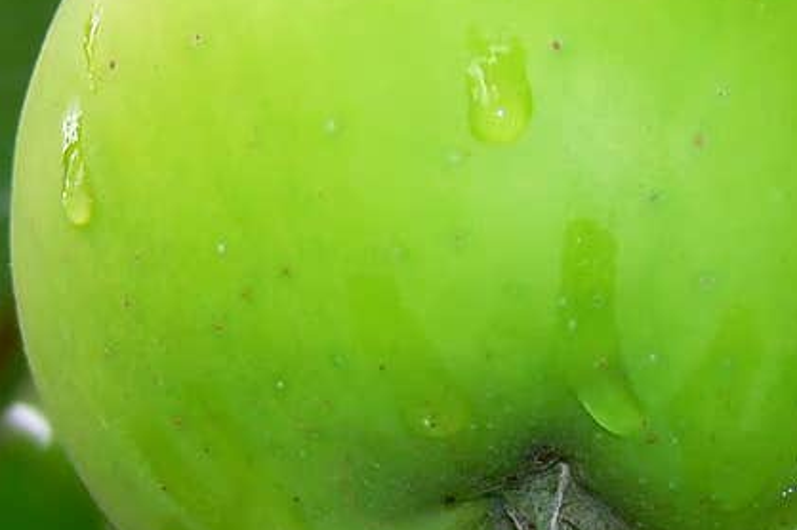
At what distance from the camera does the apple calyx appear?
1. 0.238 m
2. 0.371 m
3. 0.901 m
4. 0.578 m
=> 1
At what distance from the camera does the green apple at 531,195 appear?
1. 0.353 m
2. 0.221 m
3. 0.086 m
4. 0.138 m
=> 2
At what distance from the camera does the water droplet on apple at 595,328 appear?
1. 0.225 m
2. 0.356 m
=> 1
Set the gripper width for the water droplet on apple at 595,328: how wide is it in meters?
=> 0.004 m
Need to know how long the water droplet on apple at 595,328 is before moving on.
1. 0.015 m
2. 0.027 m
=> 1
